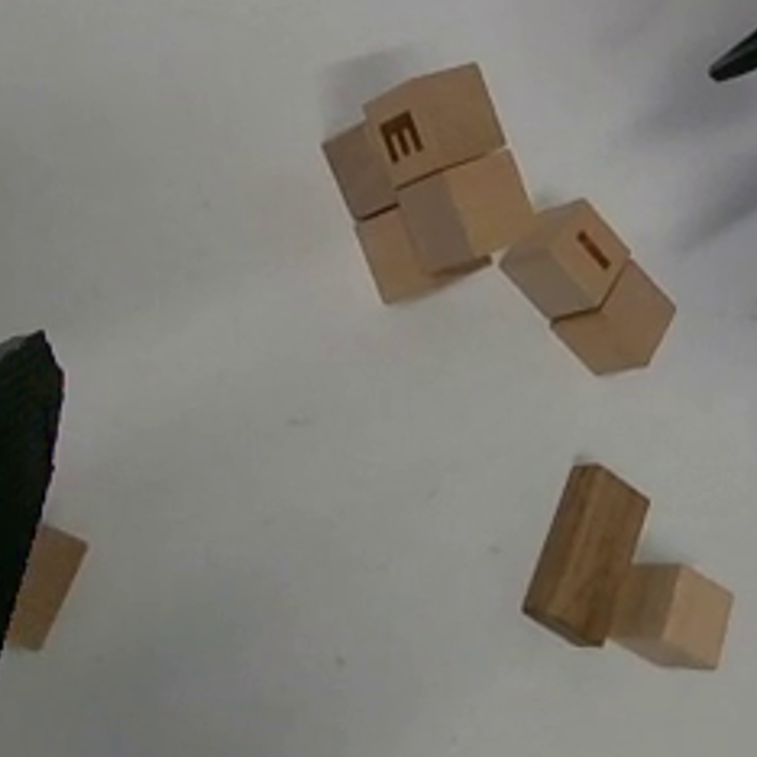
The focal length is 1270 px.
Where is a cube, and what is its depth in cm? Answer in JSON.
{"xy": [464, 208], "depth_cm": 39.9}
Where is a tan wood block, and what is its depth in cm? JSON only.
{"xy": [438, 124], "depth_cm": 40.0}
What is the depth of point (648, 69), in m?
0.553
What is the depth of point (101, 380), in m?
0.380
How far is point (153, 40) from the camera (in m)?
0.415
